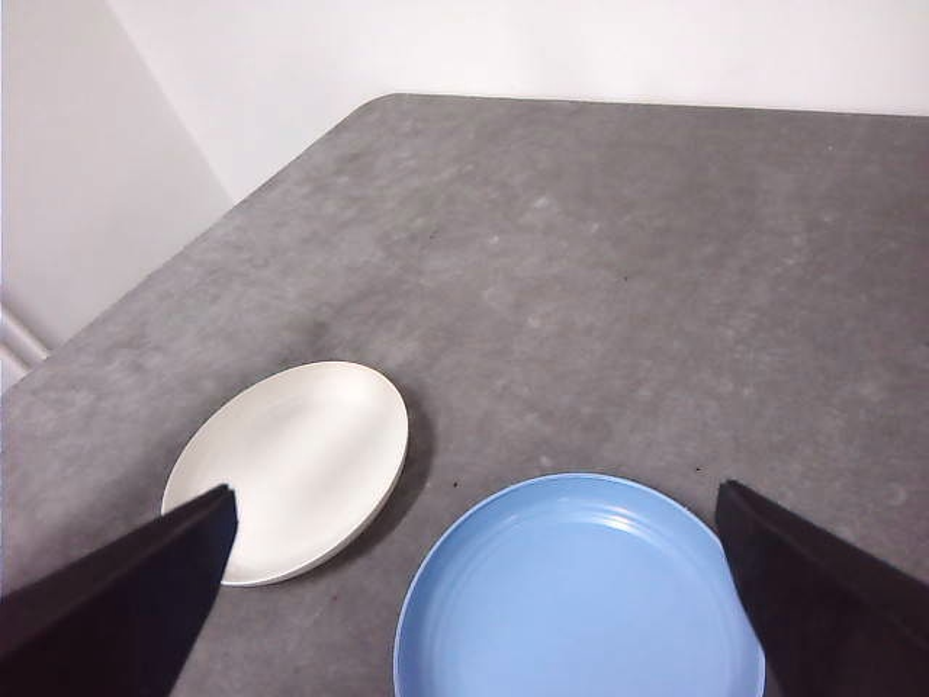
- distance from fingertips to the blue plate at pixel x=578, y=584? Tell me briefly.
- From the fingertips, the distance to the blue plate at pixel x=578, y=584 comes to 0.296 metres.
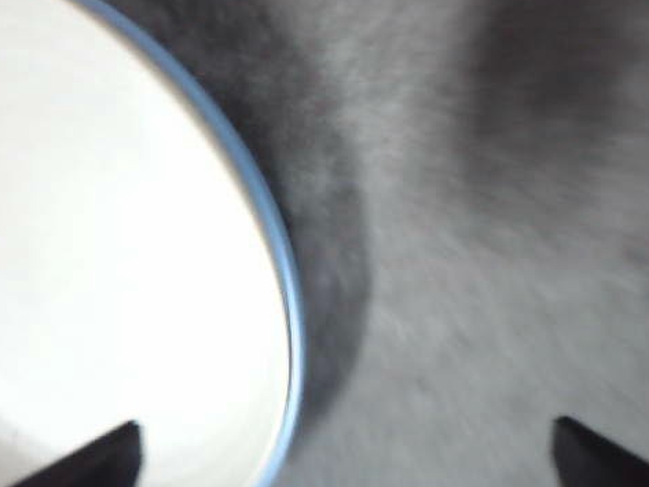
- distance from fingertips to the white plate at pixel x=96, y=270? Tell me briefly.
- From the fingertips, the distance to the white plate at pixel x=96, y=270 comes to 0.130 metres.
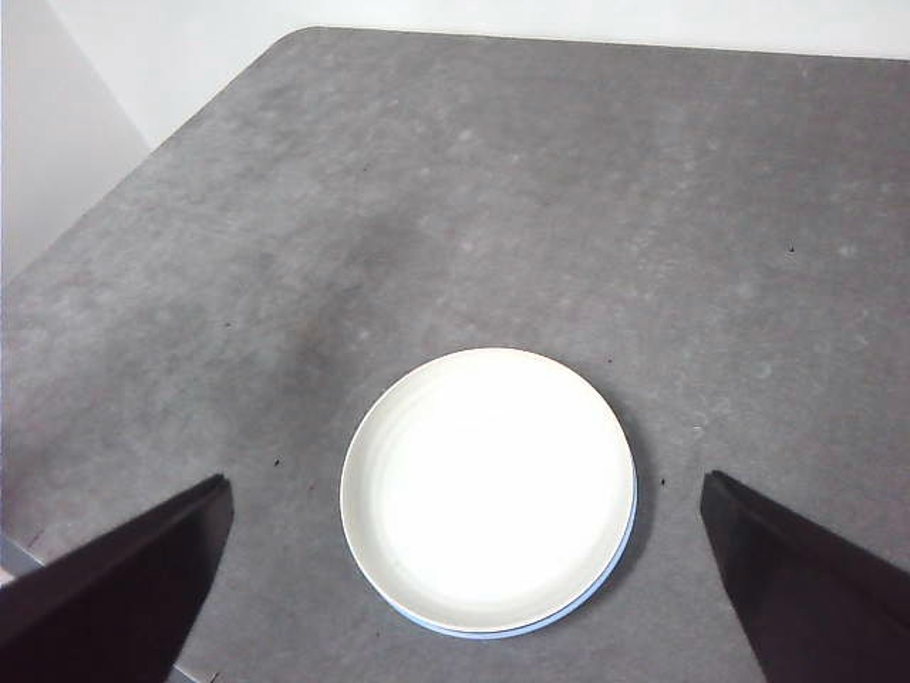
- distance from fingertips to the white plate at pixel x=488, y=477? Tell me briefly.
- From the fingertips, the distance to the white plate at pixel x=488, y=477 comes to 0.348 metres.
